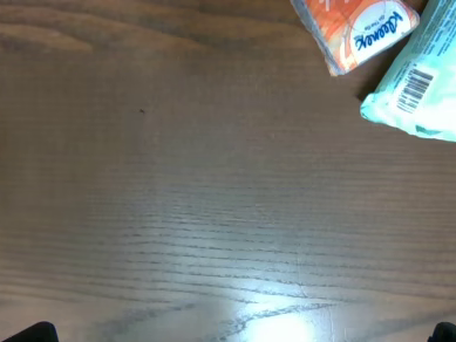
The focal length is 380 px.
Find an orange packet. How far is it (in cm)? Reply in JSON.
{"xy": [355, 27], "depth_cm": 20.8}
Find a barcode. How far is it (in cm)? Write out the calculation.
Pixel: (417, 77)
Edge pixels: (403, 110), (422, 72)
Size in the image = sqrt((422 - 403)^2 + (110 - 72)^2) = 42 px
Actual size ≈ 2.3 cm
Depth = focal length * actual size / size in the image = 380 * 2.3 / 42 = 20.8 cm
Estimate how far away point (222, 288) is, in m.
0.29
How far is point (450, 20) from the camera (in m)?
0.21
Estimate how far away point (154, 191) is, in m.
0.27
